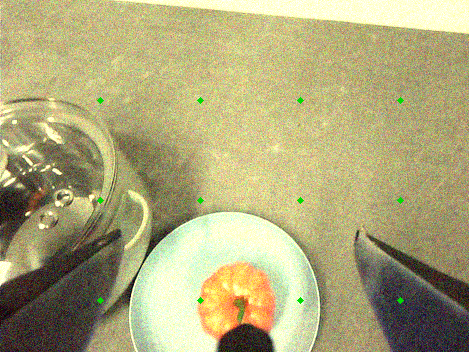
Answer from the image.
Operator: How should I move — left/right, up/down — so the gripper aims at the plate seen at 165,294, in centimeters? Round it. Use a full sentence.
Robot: In the wrist camera view, aligning the jaws with the plate seen at 165,294 takes a move of 8 centimetres to the left and 19 centimetres down.
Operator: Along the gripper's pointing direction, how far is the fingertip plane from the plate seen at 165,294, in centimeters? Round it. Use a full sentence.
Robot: Looking down the gripper's axis, the fingertips are behind the plate seen at 165,294 by 18 centimetres.
